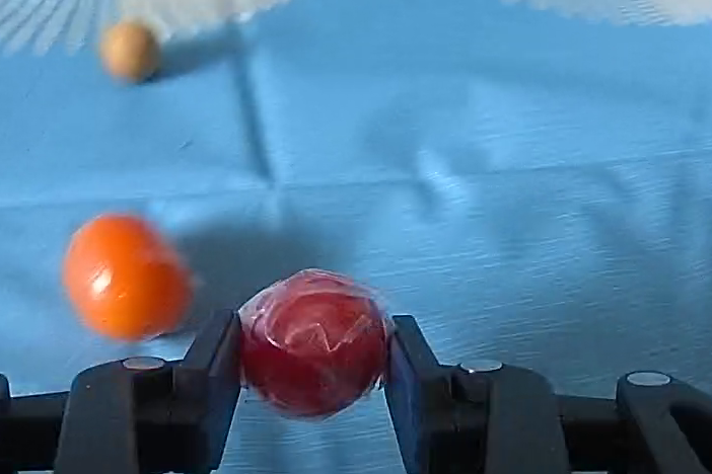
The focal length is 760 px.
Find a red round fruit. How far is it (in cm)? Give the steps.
Position in the image: (314, 345)
Opposite edges: (312, 269), (316, 417)
Size in pixels = √((316 − 312)² + (417 − 269)²) = 148 px
Physical size ≈ 2.7 cm
Distance = focal length × physical size ÷ size in pixels = 760 × 2.7 ÷ 148 = 13.9 cm
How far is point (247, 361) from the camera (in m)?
0.129
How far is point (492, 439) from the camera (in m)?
0.080
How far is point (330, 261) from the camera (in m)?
0.240
